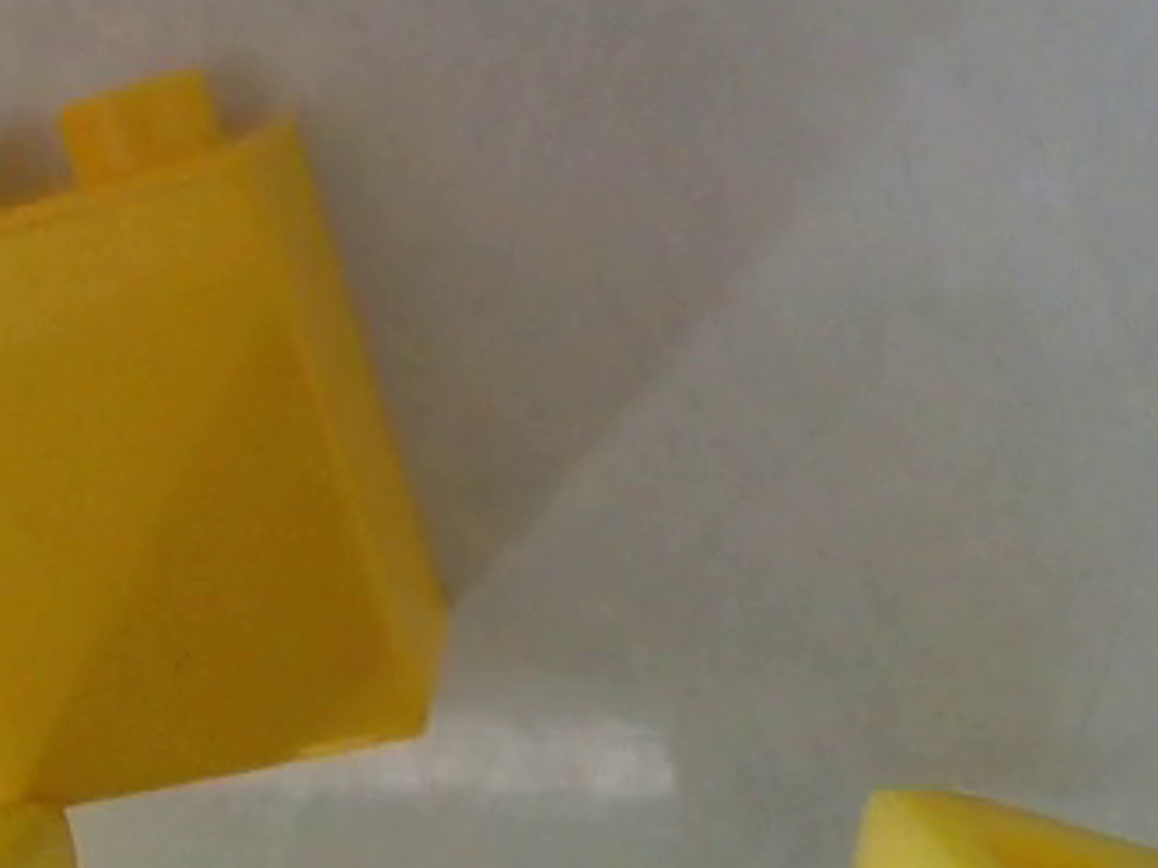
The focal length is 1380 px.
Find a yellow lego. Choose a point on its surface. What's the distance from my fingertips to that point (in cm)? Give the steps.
Where the fingertips would meet: at (460, 866), depth ≈ 9.3 cm
Yellow lego: at (92, 414), depth ≈ 8.1 cm
Forward = object depth - fingertip depth = 8.1 - 9.3 = -1.2 cm
Right of the fingertips ≈ -2.2 cm
Down from the fingertips ≈ -3.1 cm
Distance = √(forward² + right² + down²) = √((-1.2)² + (-2.2)² + (-3.1)²) = 4.0 cm
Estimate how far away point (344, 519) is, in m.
0.08
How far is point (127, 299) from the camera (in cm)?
7.9
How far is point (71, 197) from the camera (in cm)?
8.0
